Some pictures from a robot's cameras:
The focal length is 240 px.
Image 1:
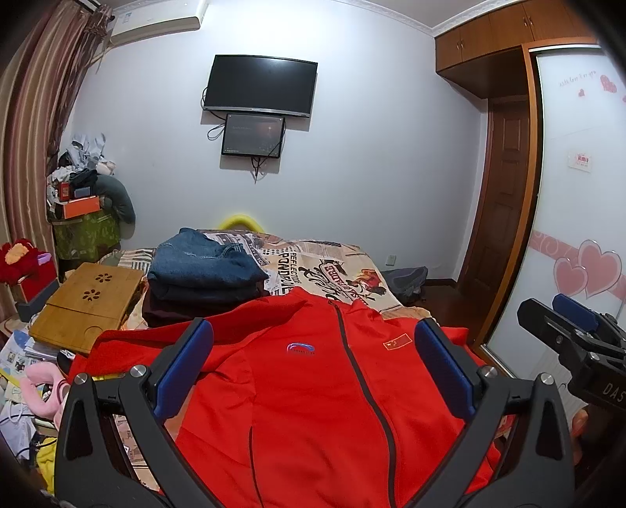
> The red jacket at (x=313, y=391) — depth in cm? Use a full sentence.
From where the picture was taken, the red jacket at (x=313, y=391) is about 33.1 cm away.
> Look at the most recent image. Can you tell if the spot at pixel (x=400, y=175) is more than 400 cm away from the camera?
nope
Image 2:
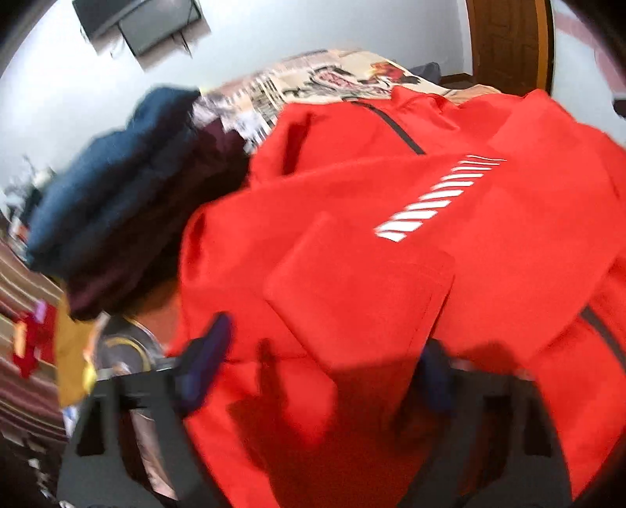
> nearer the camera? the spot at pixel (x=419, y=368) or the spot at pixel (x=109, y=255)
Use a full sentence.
Between the spot at pixel (x=419, y=368) and the spot at pixel (x=109, y=255), the one that comes first in depth is the spot at pixel (x=419, y=368).
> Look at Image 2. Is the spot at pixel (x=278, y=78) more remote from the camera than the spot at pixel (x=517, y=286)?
yep
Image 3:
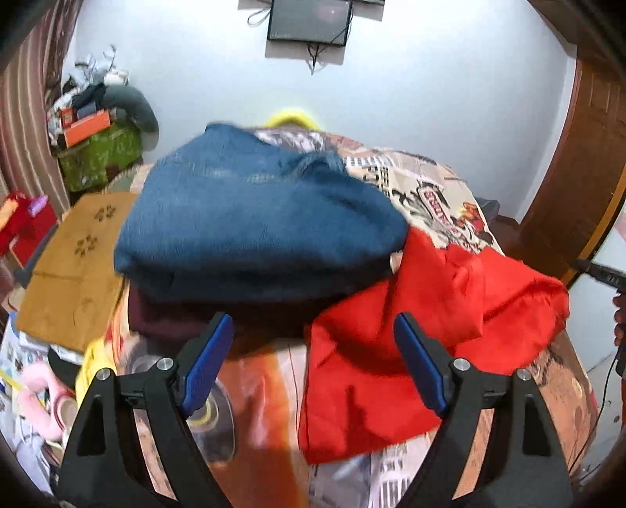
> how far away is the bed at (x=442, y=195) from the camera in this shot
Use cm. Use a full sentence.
The camera's distance to the bed at (x=442, y=195) comes out to 58.9 cm.
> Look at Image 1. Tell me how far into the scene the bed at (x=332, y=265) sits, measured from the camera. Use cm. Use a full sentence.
The bed at (x=332, y=265) appears at a camera distance of 94.0 cm.
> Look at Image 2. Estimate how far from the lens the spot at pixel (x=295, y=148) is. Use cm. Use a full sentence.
The distance between the lens and the spot at pixel (x=295, y=148) is 24.7 cm.
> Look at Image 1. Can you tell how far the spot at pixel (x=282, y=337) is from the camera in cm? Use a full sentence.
The depth at the spot at pixel (x=282, y=337) is 48.2 cm.
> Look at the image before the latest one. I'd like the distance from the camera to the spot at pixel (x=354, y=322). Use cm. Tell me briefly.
The depth of the spot at pixel (x=354, y=322) is 9.7 cm.
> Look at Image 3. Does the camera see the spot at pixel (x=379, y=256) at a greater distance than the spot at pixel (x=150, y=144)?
nope
